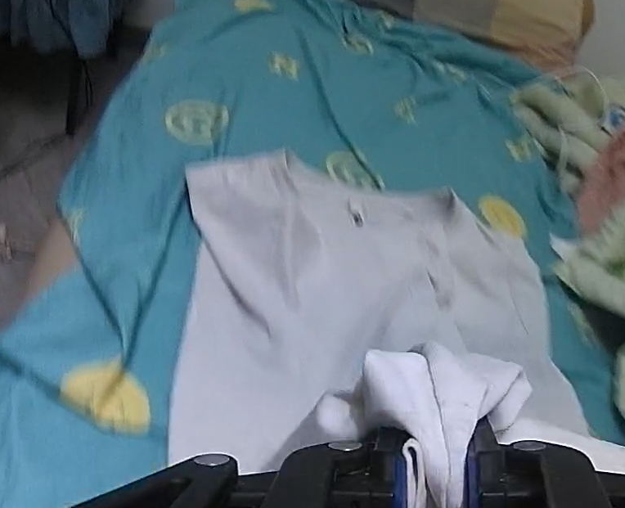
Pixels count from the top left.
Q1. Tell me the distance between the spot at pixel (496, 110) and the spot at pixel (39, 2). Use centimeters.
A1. They're about 85.2 cm apart.

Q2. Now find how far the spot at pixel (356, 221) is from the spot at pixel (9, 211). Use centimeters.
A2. It's about 74.9 cm.

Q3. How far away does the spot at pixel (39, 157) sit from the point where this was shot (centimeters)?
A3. It's 115.0 cm away.

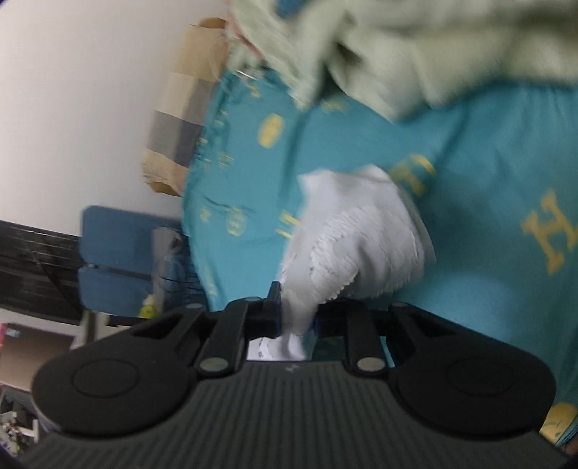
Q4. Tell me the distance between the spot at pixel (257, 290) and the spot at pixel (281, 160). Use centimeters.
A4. They're about 22.5 cm apart.

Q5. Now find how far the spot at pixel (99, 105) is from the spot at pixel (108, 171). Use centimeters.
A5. It's about 35.3 cm.

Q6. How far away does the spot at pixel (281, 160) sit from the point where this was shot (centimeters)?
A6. It's 44.0 cm away.

